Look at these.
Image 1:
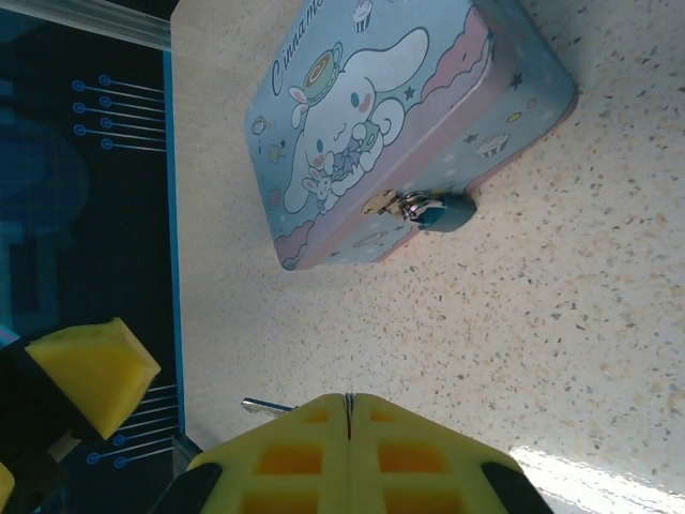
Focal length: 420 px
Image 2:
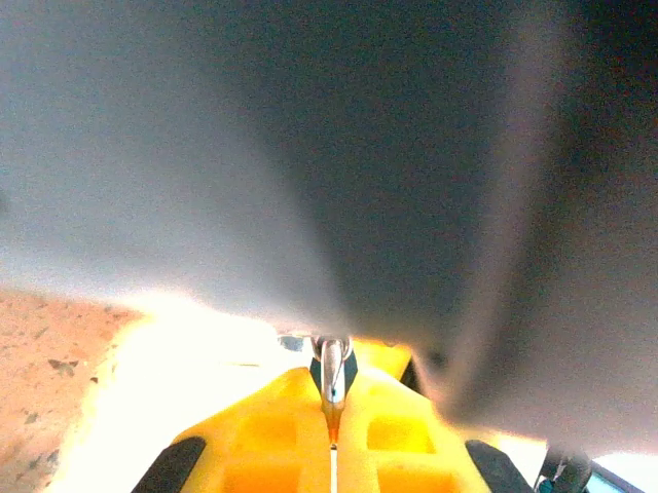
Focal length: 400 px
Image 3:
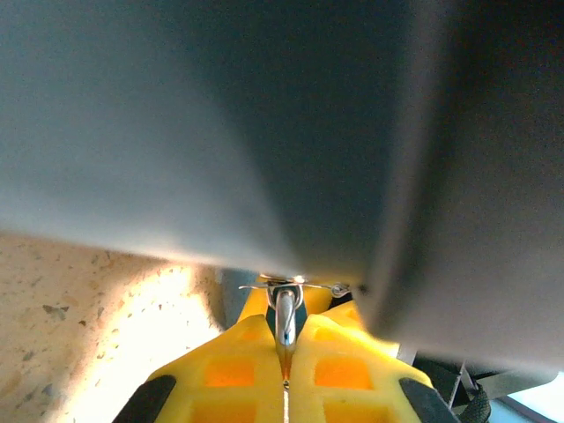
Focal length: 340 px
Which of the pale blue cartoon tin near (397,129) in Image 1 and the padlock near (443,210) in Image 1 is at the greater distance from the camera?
The padlock

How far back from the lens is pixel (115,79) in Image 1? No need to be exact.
Roughly 0.72 m

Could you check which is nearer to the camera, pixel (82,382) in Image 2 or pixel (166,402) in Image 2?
Pixel (82,382) in Image 2

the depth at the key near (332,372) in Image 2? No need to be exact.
Roughly 0.08 m

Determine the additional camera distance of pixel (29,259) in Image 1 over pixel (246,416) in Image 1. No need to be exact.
Roughly 0.15 m

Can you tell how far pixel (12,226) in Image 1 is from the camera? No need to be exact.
Roughly 0.63 m

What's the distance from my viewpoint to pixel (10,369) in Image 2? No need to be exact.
Roughly 0.06 m

